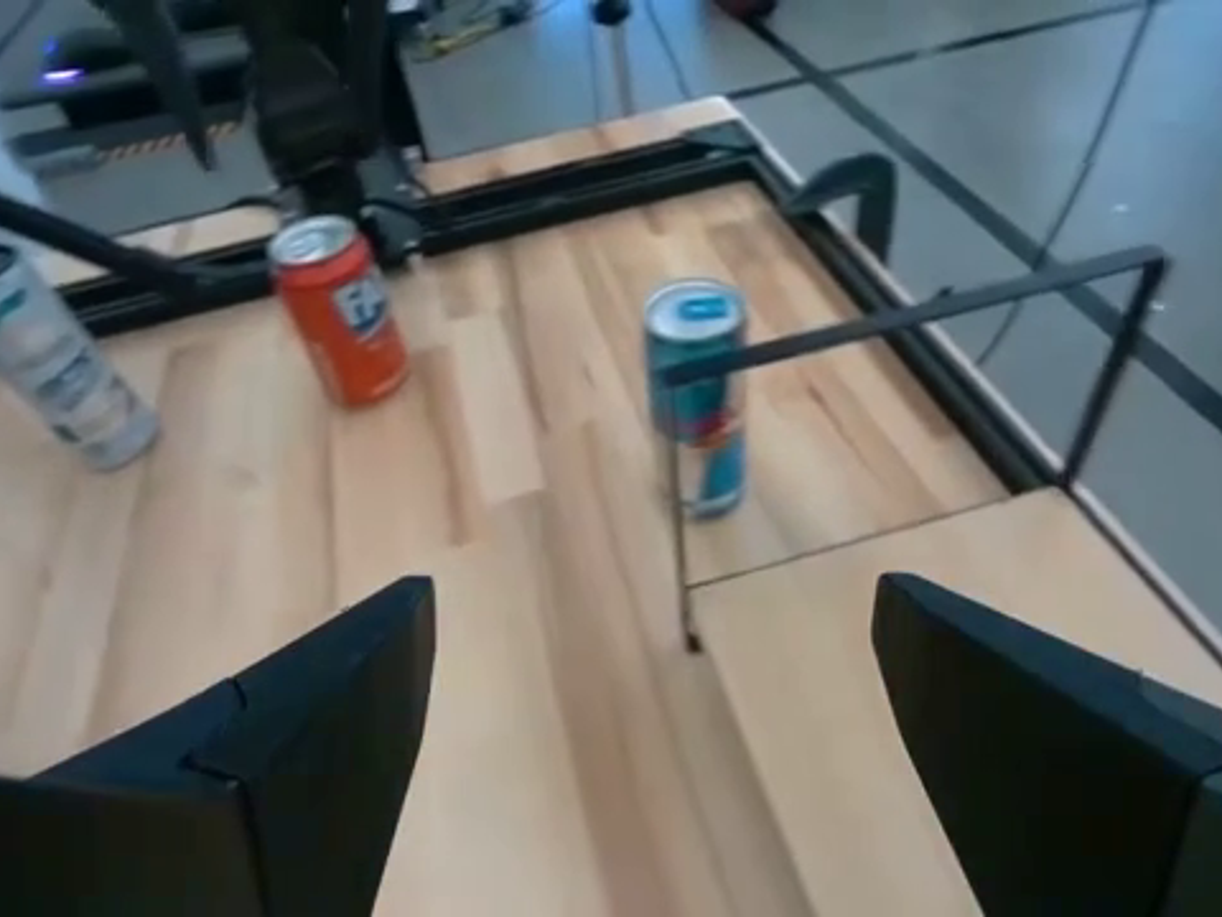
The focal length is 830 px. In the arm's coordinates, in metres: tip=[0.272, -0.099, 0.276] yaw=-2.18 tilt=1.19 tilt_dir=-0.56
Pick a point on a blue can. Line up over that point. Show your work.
Blue can: at (698, 306)
Where the gripper would land: below the picture
Gap right in the picture ~ 0.026 m
Gap up in the picture ~ 0.285 m
Picture right, in the arm's axes = (cos(yaw), sin(yaw)) = (cos(-2.18), sin(-2.18)) = (-0.572, -0.820)
Picture up, in the arm's axes = (-sin(yaw), cos(yaw)) = (0.820, -0.572)
Move = gap right * picture right + gap up * picture up = 0.026 * (-0.572, -0.820) + 0.285 * (0.820, -0.572) = (0.219, -0.184) m
Target = tip + move = (0.272, -0.099) + (0.219, -0.184) = (0.491, -0.283) m
Length of the move = sqrt(0.219**2 + (-0.184)**2) = 0.286 m
Lined up to begin with (within 0.02 m)? 0.286 >= 0.02, so no
